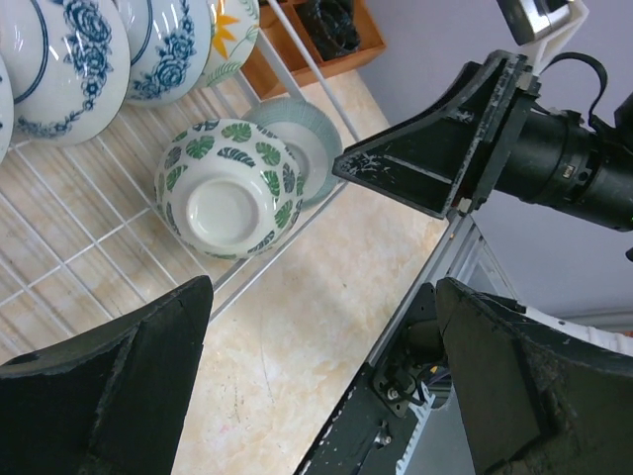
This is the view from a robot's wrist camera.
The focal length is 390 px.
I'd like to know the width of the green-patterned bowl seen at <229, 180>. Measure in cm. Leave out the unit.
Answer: 11.2
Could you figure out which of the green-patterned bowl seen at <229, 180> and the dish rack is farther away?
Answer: dish rack
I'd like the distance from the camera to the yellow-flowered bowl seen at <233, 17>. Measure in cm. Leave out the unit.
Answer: 31.6
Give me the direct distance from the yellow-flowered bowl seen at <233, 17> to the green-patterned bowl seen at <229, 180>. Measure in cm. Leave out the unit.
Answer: 15.0
